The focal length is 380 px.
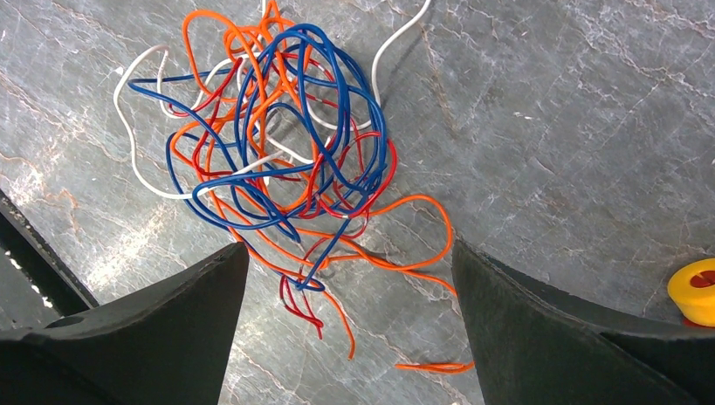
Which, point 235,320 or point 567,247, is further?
point 567,247

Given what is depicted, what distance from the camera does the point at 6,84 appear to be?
0.218 meters

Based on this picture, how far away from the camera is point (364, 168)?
7.17 inches

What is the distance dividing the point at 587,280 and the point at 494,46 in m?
0.113

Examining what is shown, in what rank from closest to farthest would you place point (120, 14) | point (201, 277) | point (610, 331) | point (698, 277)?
point (610, 331) → point (201, 277) → point (698, 277) → point (120, 14)

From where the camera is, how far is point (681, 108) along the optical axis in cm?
15.0

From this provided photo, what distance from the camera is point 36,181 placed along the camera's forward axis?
230 millimetres

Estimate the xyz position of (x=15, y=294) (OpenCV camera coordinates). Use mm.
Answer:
(-237, 64, 255)

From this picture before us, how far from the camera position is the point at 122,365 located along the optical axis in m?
0.069

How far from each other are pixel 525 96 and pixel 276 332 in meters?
0.178

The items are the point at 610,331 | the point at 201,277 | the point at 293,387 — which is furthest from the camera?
the point at 293,387

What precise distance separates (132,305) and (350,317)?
134 mm

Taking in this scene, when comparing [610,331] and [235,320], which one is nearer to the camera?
[610,331]

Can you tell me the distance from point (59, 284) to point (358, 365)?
21.0cm

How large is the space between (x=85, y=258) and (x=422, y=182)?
21.7 centimetres

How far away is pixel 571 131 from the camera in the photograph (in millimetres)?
161

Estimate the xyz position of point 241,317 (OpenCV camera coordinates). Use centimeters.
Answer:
(-6.8, 6.7, 21.9)

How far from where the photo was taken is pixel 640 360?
53mm

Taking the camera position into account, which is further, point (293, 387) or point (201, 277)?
point (293, 387)

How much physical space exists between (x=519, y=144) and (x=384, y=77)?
67mm

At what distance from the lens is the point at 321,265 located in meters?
0.199

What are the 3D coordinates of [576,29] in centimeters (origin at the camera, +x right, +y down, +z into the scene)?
(8.8, -7.0, 15.2)

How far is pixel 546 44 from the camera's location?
155 mm
